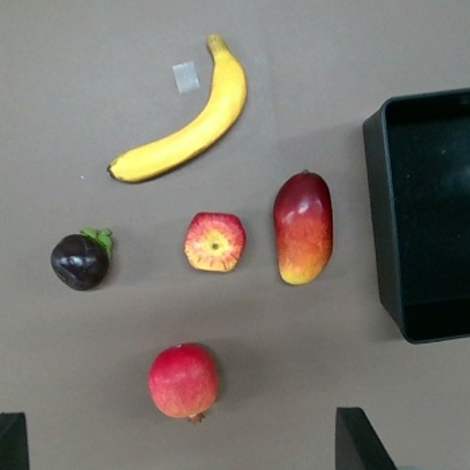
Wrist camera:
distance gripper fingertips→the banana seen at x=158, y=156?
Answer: 415 mm
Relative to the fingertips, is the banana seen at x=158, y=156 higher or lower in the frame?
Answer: higher
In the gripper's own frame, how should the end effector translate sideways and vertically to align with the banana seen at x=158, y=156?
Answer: 54 mm left / 99 mm up
